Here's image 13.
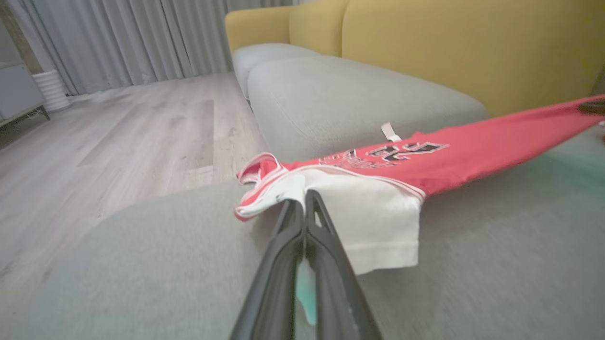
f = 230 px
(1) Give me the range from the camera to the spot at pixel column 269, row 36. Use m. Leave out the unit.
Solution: 2.39
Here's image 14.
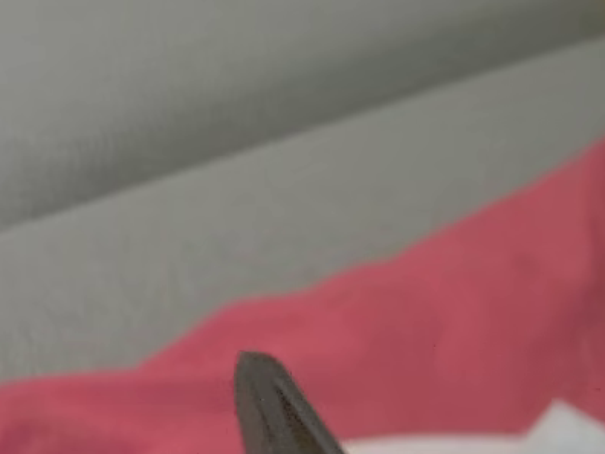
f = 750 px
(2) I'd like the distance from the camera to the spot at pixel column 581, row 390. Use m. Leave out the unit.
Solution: 0.21
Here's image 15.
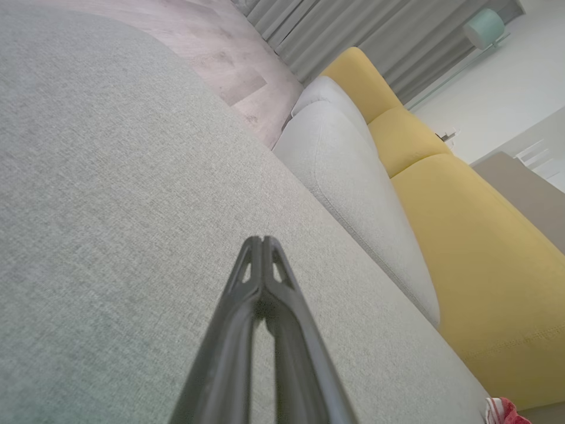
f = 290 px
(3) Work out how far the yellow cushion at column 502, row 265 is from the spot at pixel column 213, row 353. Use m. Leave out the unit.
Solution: 1.00
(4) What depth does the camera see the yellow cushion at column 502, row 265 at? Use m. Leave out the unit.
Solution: 0.82
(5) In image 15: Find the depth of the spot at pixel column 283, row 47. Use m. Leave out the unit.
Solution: 3.27
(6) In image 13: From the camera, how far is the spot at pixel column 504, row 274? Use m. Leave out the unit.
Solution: 0.17
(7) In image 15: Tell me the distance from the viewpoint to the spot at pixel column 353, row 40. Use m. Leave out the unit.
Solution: 3.18
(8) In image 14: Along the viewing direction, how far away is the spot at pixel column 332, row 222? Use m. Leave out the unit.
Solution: 0.31
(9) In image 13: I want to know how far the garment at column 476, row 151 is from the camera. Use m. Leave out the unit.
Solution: 0.26
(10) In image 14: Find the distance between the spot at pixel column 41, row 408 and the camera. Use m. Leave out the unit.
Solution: 0.18
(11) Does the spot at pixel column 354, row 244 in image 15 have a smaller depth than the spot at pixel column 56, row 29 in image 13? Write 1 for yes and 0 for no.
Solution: 1
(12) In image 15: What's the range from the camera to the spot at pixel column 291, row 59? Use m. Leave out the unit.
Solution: 3.32
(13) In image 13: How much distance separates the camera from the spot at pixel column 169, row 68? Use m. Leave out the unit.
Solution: 3.00
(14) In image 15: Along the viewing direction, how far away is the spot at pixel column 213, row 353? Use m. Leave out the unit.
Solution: 0.06
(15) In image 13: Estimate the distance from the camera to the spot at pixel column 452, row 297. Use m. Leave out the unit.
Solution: 0.16
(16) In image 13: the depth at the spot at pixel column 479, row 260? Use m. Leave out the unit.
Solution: 0.18
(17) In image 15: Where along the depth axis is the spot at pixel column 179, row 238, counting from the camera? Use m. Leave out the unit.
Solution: 0.17
